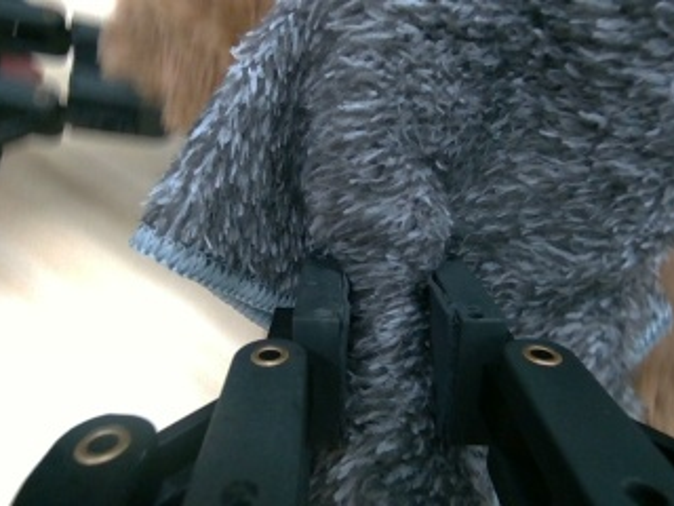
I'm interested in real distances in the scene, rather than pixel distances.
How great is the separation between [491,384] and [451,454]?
20mm

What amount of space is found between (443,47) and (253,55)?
0.120 ft

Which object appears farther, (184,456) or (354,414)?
(354,414)

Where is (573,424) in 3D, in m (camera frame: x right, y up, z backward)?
(0.029, -0.021, -0.056)

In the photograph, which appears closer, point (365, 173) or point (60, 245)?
point (365, 173)

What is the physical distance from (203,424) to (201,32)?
130mm

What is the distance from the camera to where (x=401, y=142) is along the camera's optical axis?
9.0 centimetres

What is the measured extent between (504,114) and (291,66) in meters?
0.04

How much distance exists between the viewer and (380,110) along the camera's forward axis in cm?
8.8

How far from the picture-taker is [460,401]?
0.08 meters

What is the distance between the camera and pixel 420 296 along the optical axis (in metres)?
0.09

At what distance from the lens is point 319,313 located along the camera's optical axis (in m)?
0.08

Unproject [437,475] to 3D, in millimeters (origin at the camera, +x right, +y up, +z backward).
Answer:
(19, -41, -85)

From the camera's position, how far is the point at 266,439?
54 millimetres

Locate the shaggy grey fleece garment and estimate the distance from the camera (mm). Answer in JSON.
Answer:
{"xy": [483, 138], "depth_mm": 95}

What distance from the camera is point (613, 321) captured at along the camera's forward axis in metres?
0.10

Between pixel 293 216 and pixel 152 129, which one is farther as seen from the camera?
pixel 152 129

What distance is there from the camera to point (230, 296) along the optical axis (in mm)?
105
